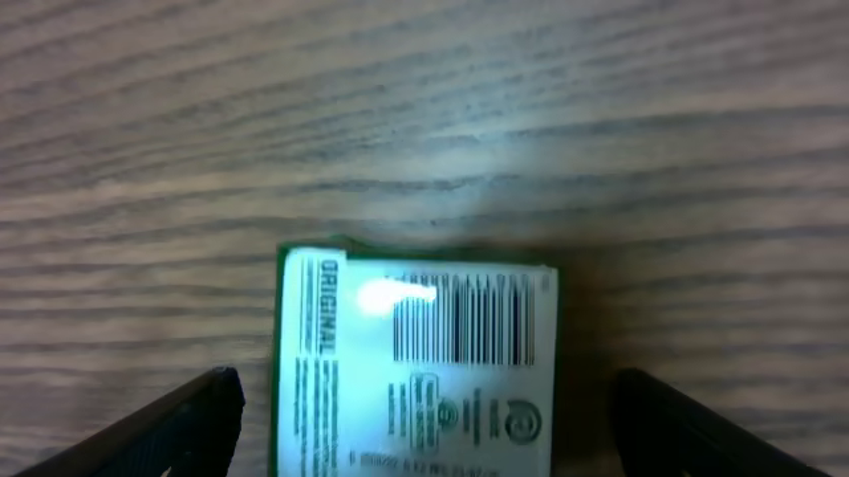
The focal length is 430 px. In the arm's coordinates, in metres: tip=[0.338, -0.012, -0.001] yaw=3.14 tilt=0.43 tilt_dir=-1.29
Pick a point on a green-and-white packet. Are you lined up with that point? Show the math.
Green-and-white packet: at (414, 371)
Where the gripper would land: (419, 394)
Gap right in the image: about 0.001 m
Gap up in the image: about 0.011 m
Image right, in the arm's axes = (cos(yaw), sin(yaw)) = (cos(3.14), sin(3.14)) = (-1.000, 0.002)
Image up, in the arm's axes = (-sin(yaw), cos(yaw)) = (-0.002, -1.000)
Move = gap right * image right + gap up * image up = 0.001 * (-1.000, 0.002) + 0.011 * (-0.002, -1.000) = (-0.001, -0.011) m
New position = tip + move = (0.338, -0.012) + (-0.001, -0.011) = (0.337, -0.023) m
Length of the move = sqrt((-0.001)^2 + (-0.011)^2) = 0.011 m
Lined up (within 0.02 m)? 0.011 < 0.02, so yes
